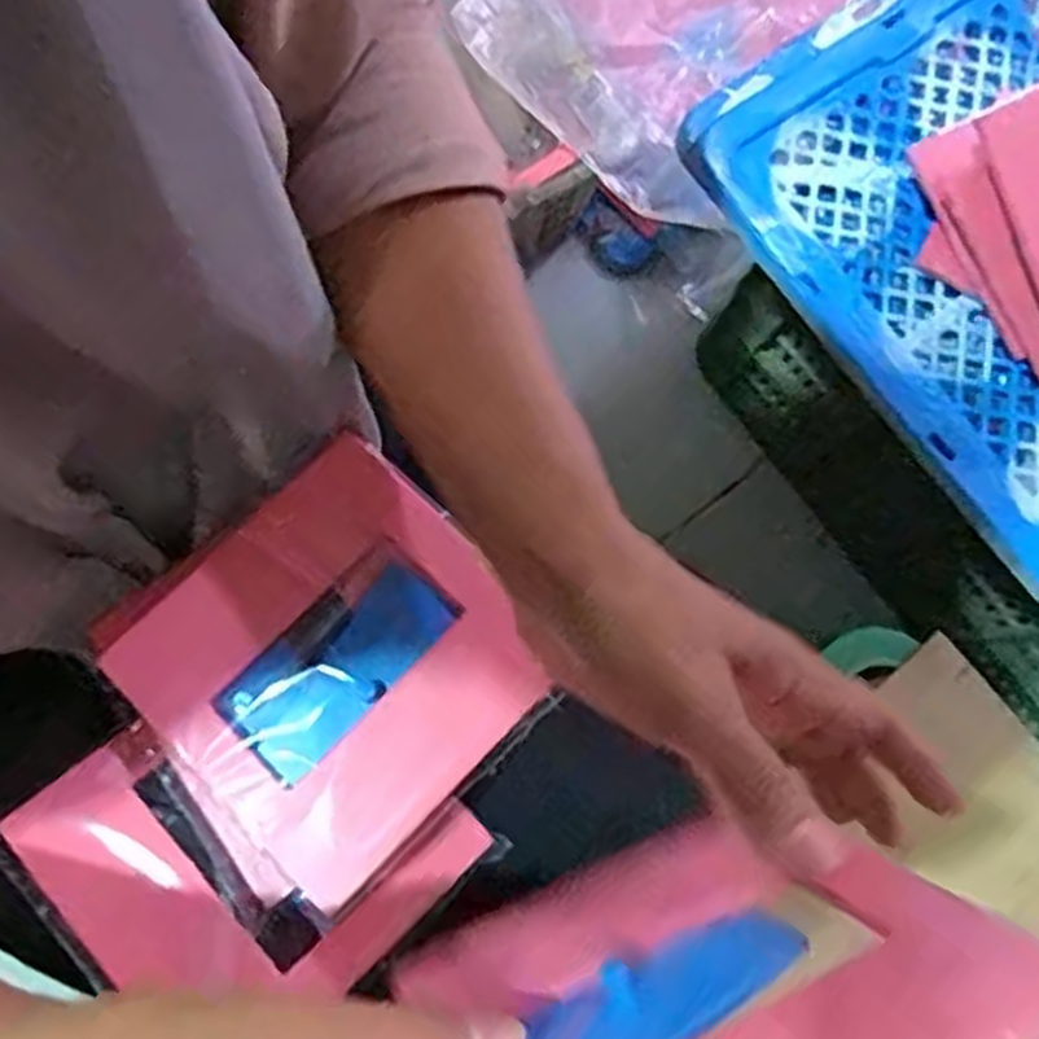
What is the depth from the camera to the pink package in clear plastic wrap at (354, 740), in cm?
38.9
